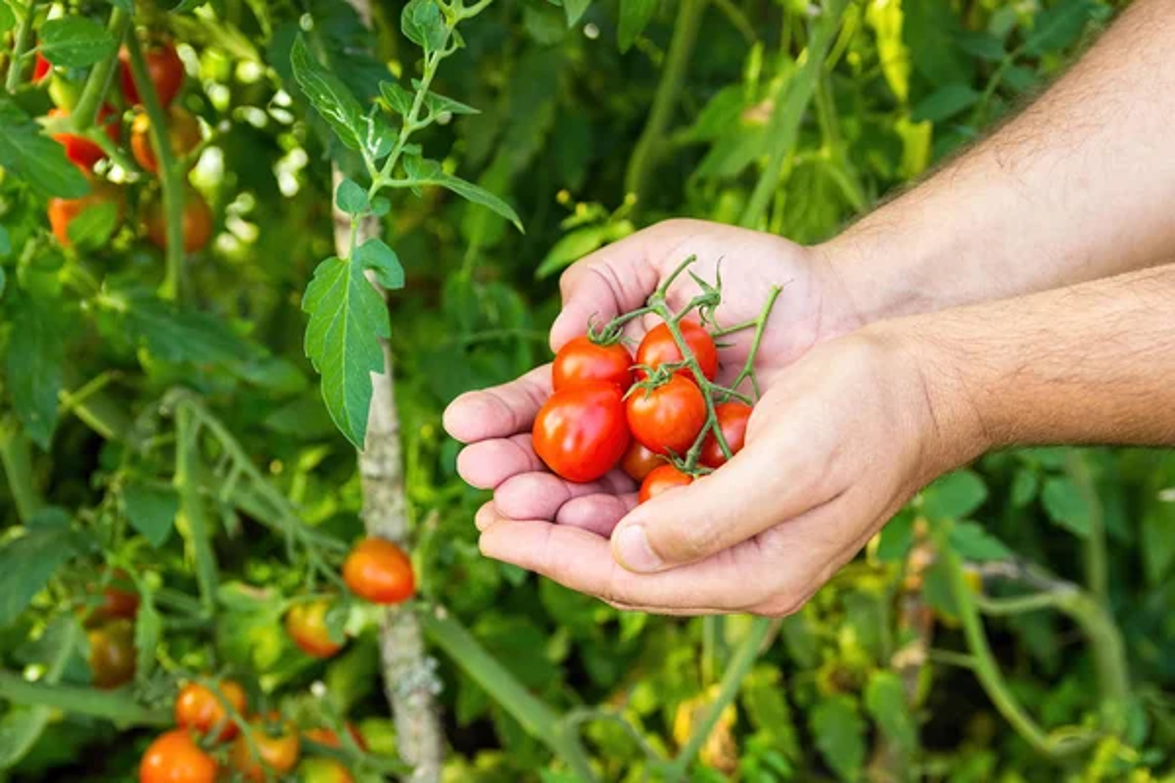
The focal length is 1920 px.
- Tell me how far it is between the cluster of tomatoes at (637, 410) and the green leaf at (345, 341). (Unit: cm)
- 15.8 cm
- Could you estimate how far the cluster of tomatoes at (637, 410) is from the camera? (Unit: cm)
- 70.7 cm
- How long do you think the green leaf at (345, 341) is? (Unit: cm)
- 5.7 cm
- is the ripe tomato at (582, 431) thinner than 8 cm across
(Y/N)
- Y
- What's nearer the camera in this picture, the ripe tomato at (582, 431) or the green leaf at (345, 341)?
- the green leaf
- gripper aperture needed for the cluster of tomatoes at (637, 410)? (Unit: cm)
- 7.9 cm
